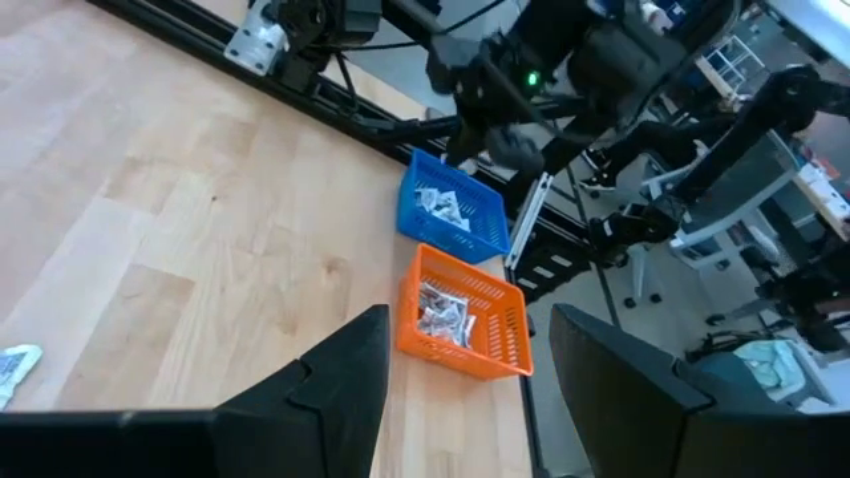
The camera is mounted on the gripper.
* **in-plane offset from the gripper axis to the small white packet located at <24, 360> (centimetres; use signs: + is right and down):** (-26, 10)
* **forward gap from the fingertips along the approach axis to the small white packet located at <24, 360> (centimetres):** 13
